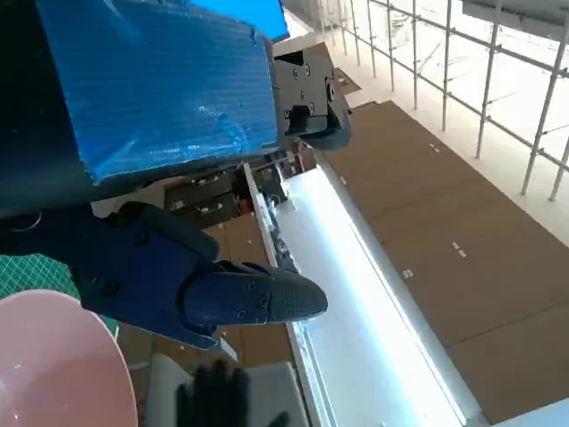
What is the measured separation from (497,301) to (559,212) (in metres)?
1.077

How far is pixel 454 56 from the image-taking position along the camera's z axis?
10.680ft

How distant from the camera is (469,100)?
3.220 metres

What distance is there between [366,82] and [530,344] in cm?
342.8

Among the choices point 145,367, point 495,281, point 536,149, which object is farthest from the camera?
point 536,149

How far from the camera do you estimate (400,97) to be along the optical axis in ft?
12.470

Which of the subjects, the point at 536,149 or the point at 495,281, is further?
the point at 536,149

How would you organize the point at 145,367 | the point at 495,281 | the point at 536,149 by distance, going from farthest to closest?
the point at 536,149, the point at 495,281, the point at 145,367

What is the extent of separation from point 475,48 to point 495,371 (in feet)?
8.807

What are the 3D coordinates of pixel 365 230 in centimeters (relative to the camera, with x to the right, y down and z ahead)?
(56.4, 12.2, 246.0)

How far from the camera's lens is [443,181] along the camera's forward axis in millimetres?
2483

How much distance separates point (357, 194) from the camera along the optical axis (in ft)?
8.674

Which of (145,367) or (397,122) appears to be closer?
(145,367)

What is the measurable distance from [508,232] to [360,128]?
1637mm

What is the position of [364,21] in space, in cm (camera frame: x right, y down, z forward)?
(101.2, -242.9, 444.5)

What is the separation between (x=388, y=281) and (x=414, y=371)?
53.2cm

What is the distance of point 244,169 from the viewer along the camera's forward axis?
11.062 feet

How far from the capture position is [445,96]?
3.370m

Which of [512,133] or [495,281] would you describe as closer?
[495,281]

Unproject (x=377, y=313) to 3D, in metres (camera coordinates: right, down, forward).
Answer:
(0.611, 0.655, 2.297)

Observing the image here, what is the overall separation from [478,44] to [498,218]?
171.4cm

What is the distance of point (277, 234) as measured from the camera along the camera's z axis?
112.93 inches

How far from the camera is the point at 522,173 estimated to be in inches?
105.06
